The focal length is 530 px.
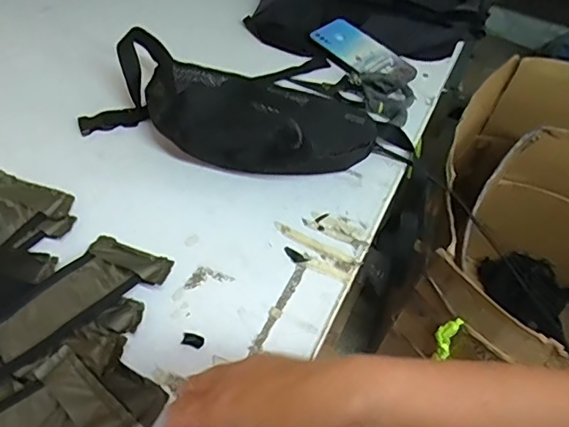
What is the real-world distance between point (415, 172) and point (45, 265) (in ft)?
1.45

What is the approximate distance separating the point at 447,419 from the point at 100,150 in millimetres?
494

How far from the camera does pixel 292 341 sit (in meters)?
0.52

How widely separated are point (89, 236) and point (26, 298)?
0.10 metres

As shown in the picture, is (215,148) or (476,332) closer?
(215,148)

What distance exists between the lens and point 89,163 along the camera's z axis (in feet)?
2.08

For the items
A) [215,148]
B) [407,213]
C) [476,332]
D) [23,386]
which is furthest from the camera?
[476,332]

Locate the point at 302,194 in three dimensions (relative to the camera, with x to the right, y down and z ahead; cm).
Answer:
(2.1, -2.2, 62.7)

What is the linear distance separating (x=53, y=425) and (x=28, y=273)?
15.9 cm

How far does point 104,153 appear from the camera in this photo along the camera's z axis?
646 mm

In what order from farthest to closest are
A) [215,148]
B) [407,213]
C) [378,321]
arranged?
[378,321] > [407,213] > [215,148]

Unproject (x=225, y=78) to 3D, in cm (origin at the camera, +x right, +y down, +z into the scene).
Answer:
(-7.5, -17.1, 67.5)

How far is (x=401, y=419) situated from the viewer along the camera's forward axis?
13.79 inches

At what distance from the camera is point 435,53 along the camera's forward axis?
31.28 inches

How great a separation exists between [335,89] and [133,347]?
1.412 feet

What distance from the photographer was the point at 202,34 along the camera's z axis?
0.82 m

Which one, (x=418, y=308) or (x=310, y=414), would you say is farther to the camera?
(x=418, y=308)

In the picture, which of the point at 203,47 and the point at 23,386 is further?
the point at 203,47

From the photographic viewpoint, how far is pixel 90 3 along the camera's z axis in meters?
0.83

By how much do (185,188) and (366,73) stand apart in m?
0.31

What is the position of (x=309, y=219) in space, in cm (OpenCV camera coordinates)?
(2.9, 0.7, 60.7)

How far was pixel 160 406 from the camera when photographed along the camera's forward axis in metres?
0.46

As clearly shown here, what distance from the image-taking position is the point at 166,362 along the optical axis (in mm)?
496
